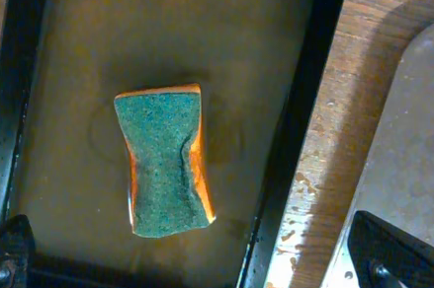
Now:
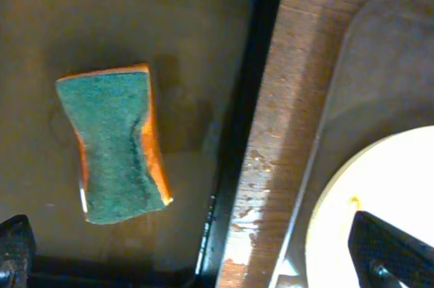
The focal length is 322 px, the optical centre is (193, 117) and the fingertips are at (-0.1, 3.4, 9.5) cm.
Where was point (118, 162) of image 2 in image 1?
[167, 178]
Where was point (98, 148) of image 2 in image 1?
[149, 163]
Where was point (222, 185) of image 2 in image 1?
[267, 207]
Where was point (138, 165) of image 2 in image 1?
[186, 182]
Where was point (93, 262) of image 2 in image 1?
[133, 273]
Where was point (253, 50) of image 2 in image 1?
[304, 73]
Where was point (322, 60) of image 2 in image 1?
[374, 85]
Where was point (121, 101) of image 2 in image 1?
[173, 119]
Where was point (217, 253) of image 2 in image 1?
[258, 276]
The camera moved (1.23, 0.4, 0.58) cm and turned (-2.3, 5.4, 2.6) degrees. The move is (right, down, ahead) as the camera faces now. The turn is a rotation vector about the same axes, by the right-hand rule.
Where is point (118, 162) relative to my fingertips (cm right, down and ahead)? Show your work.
Same point in image 1: (167, 178)
Lens distortion: small
Without the rotation = (167, 178) rotated by (2.3, -5.4, -2.6) degrees = (139, 167)
Shift in x = 139 - 118 = 21 px
Pixels from centre = 139 - 193 = -54 px
Depth = (focal length * move right - pixels from centre * move ahead) / shift = (322 * 1.23 - (-54) * 0.58) / 21 = (396.06 - (-31.32)) / 21 = 427.38 / 21 = 20.4 cm
Right of the camera = (x - centre x) * depth / focal length = (118 - 193) * 20.4 / 322 = -4.8 cm
Down from the camera = (y - centre y) * depth / focal length = (162 - 117) * 20.4 / 322 = 2.9 cm
Offset = (right, down, depth) - fingertips = (-4.8, 2.9, 20.4) - (-0.1, 3.4, 9.5) = (-4.7, -0.5, 10.9) cm
Would the fingertips close on that exact spot? no
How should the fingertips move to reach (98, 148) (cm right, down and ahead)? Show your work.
Same point in image 1: (149, 163)
Lens distortion: small
Without the rotation = (149, 163) rotated by (2.3, -5.4, -2.6) degrees = (120, 153)
Shift in x = 120 - 98 = 22 px
Pixels from centre = 120 - 193 = -73 px
Depth = (focal length * move right - pixels from centre * move ahead) / shift = (322 * 1.23 - (-73) * 0.58) / 22 = (396.06 - (-42.34)) / 22 = 438.4 / 22 = 19.9 cm
Right of the camera = (x - centre x) * depth / focal length = (98 - 193) * 19.9 / 322 = -5.9 cm
Down from the camera = (y - centre y) * depth / focal length = (148 - 117) * 19.9 / 322 = 1.9 cm
Offset = (right, down, depth) - fingertips = (-5.9, 1.9, 19.9) - (-0.1, 3.4, 9.5) = (-5.8, -1.5, 10.4) cm
Would the fingertips close on that exact spot? no
